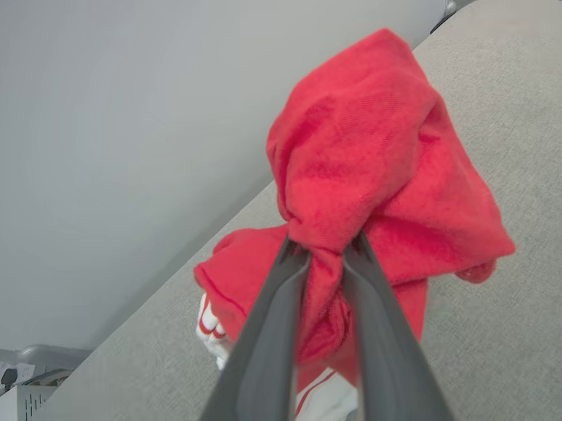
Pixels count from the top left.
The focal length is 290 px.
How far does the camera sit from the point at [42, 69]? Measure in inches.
Depth: 13.0 in.
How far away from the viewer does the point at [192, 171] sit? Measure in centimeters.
About 52.9 cm from the camera.
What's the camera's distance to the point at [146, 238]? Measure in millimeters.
Close to 562 mm.
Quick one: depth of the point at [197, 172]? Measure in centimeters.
53.6 cm from the camera.
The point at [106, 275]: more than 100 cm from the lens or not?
nope
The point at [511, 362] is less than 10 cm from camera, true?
nope
